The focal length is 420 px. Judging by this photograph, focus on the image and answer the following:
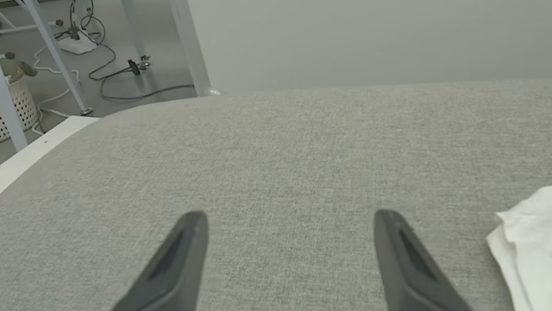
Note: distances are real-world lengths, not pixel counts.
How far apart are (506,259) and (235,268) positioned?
116mm

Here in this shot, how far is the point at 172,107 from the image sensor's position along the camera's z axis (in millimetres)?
384

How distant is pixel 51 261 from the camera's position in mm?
226

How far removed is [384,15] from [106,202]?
41.4 centimetres

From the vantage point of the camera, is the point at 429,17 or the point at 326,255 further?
the point at 429,17

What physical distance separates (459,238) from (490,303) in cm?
3.5

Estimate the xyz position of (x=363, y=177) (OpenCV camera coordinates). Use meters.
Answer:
(0.048, 0.012, 0.231)

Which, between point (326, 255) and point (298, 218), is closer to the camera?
point (326, 255)

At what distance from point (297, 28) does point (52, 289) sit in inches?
18.09

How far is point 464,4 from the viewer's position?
501mm

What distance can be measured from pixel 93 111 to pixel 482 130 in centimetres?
123.8

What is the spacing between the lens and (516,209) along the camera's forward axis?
184mm

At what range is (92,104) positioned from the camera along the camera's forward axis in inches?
52.75

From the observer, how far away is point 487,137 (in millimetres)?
246

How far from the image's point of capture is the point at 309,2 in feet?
1.801

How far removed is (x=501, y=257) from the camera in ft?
0.556

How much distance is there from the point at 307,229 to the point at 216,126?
0.143 meters

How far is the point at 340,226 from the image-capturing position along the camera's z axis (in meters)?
0.202

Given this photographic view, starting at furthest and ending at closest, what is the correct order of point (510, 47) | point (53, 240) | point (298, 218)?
point (510, 47)
point (53, 240)
point (298, 218)

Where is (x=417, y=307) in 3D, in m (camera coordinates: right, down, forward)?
(0.026, 0.028, 0.074)

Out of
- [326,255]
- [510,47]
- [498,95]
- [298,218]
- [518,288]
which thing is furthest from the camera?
[510,47]

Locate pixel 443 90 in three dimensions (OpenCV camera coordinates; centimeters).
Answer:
(12.7, -4.9, 32.4)

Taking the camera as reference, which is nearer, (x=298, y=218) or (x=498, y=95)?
(x=298, y=218)
